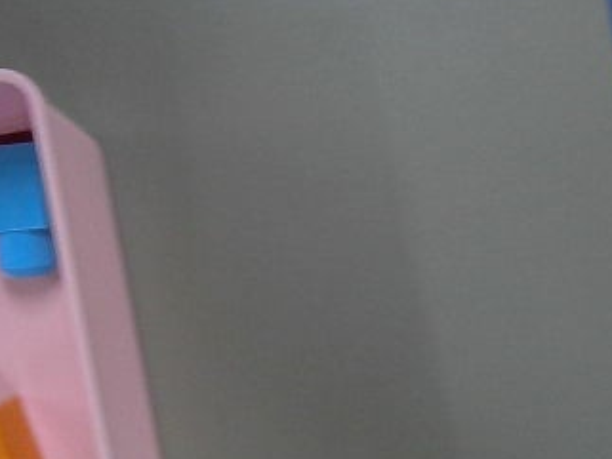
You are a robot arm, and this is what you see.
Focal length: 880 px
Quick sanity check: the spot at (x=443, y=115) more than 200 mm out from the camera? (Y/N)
Y.
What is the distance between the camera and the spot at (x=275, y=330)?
407 mm.
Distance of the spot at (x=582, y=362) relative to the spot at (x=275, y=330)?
140 mm.
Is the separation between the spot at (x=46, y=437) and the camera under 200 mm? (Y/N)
N.
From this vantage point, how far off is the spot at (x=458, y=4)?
405 mm.
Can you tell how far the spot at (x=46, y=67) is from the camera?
415 mm.
